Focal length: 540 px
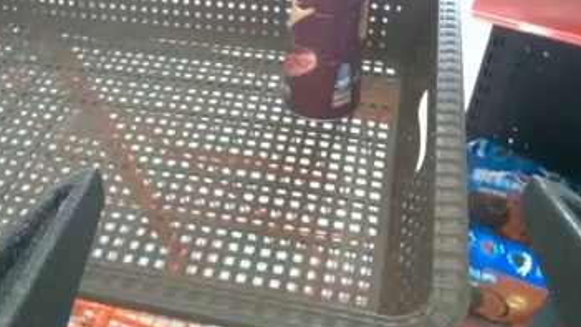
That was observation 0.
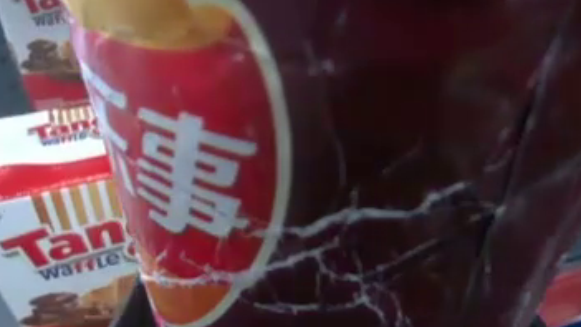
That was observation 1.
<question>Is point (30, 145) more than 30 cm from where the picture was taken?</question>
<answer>nope</answer>
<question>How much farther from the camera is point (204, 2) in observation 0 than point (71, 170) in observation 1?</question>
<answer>31.0 cm</answer>
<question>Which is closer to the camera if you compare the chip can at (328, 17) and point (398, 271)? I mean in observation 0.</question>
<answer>point (398, 271)</answer>
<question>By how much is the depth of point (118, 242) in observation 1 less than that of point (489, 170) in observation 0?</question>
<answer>45.5 cm</answer>
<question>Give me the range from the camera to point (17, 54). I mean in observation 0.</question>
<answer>about 50.5 cm</answer>
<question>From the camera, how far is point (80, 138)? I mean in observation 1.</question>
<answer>about 21.2 cm</answer>
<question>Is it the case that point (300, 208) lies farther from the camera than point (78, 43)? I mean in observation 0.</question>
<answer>nope</answer>
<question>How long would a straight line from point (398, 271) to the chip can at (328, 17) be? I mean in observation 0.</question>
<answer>about 17.2 cm</answer>
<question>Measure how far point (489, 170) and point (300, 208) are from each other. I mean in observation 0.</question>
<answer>about 38.9 cm</answer>
